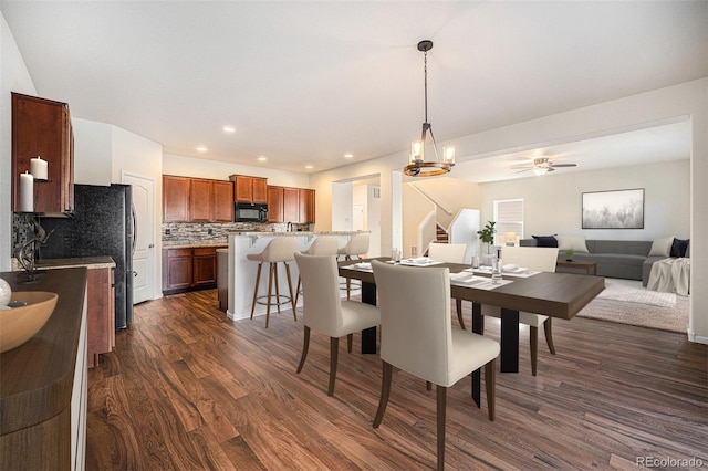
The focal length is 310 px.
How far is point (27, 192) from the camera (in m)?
1.86
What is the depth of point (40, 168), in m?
1.96
